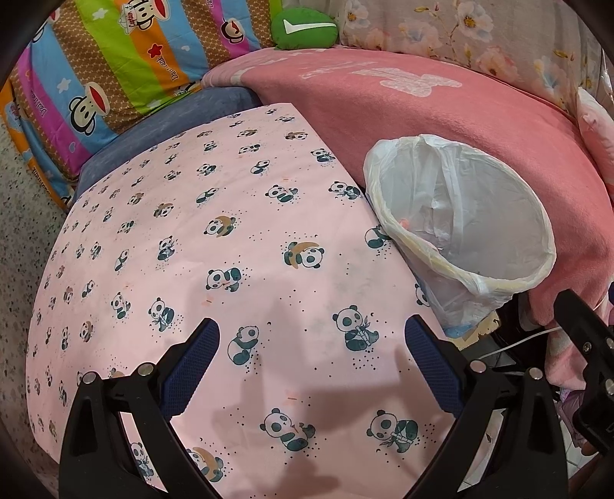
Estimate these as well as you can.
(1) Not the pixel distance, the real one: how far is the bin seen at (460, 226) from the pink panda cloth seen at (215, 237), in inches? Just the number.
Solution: 15.1
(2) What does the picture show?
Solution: It shows a gripper over a table with a pink panda-print cover, beside a bag-lined bin and a seat draped in pink fabric.
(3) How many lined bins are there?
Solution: There is one lined bin.
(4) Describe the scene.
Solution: A table covered with a pale pink panda-print cloth fills much of the view, with a bin lined with a whitish plastic bag to its right. Behind them is a seat draped in a pink cover, next to a colorful striped fabric with cartoon monkey faces. Two dark gripper fingers with blue pads reach in from the bottom.
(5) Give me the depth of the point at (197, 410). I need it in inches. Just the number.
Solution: 5.2
